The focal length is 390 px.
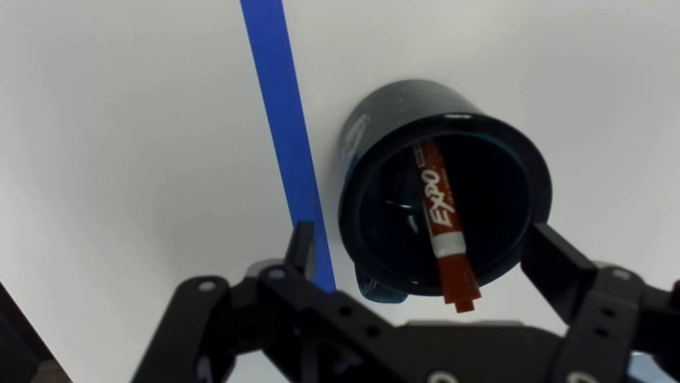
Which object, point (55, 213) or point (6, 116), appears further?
point (55, 213)

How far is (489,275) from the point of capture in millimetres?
207

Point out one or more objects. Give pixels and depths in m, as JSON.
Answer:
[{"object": "marker", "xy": [443, 213], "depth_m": 0.206}]

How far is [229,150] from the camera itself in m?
0.266

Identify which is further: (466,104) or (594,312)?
(466,104)

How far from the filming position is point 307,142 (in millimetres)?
265

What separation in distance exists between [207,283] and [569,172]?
0.272 metres

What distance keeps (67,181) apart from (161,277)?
0.098 m

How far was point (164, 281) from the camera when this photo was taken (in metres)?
0.316

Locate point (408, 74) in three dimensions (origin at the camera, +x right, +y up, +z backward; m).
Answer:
(0.041, 0.075, -0.247)

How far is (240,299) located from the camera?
0.366 feet

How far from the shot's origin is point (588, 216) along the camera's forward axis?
0.303m

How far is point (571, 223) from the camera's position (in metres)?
0.305

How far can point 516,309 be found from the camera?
346 mm

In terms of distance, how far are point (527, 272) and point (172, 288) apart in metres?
0.274

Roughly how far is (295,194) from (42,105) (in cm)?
17.0

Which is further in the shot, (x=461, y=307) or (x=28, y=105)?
(x=28, y=105)

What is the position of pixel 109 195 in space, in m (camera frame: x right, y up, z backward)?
(-0.167, -0.002, -0.278)
